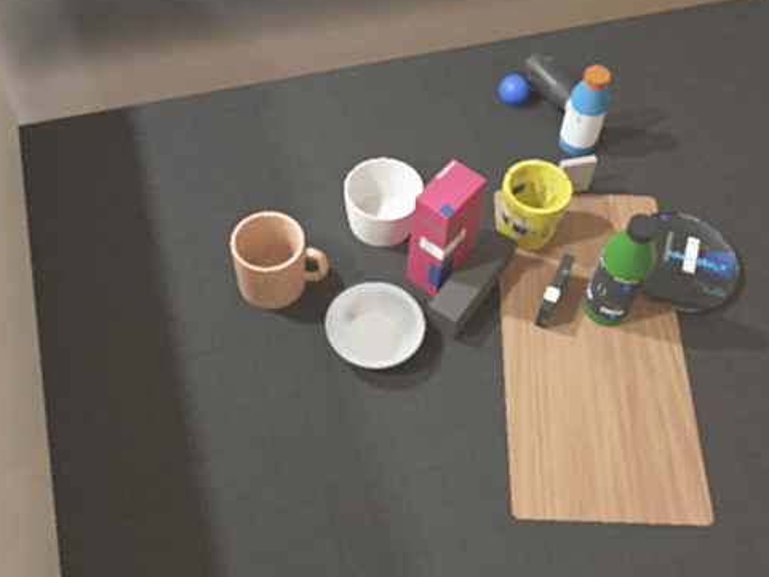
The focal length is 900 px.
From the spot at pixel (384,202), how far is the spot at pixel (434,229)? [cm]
18.3
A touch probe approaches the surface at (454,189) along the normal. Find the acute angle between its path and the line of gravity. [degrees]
0
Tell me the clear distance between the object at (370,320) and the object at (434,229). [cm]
3.5
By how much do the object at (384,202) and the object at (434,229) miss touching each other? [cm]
3.0
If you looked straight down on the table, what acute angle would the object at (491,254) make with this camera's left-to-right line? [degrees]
55
